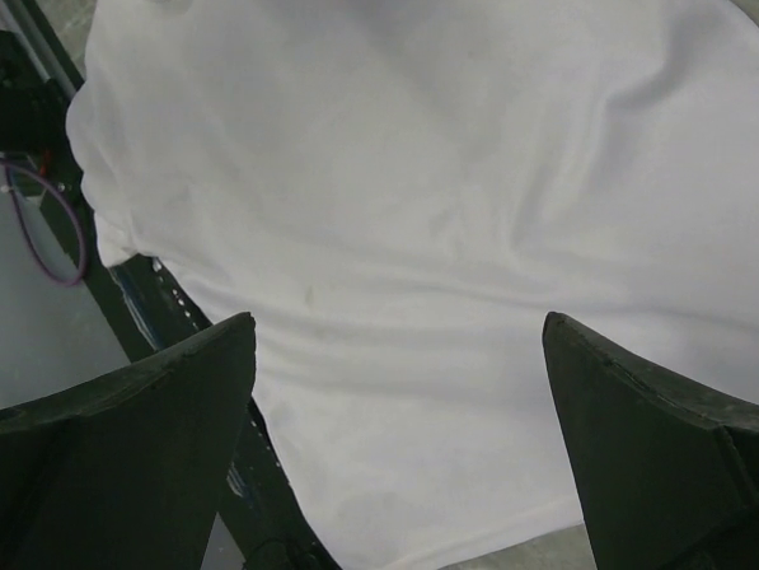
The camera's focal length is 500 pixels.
How far does the white garment at (394, 157) sit from the gripper fingertips in inches? Answer in a sentence.
Answer:
I estimate 7.7 inches.
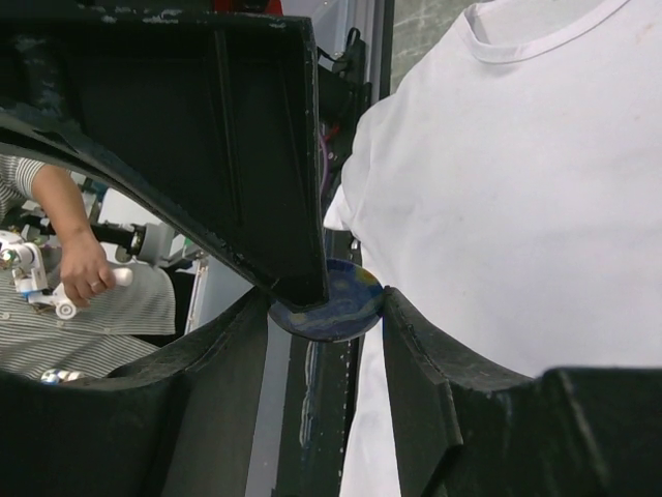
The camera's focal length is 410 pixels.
How far does the white garment at (500, 196) sit from the gripper fingertips in inches? Answer in a sentence.
Answer:
I estimate 9.3 inches.
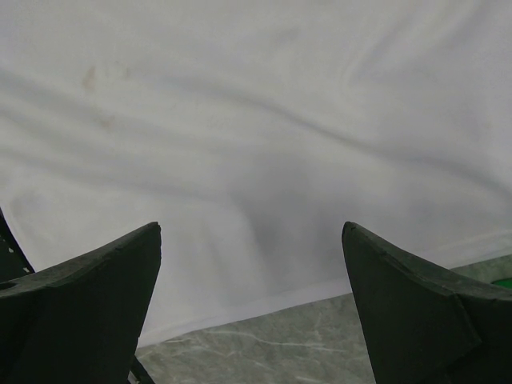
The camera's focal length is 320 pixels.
How far does the white garment at (250, 126) sit from the gripper fingertips in inches? Answer in a sentence.
Answer:
I estimate 3.5 inches.
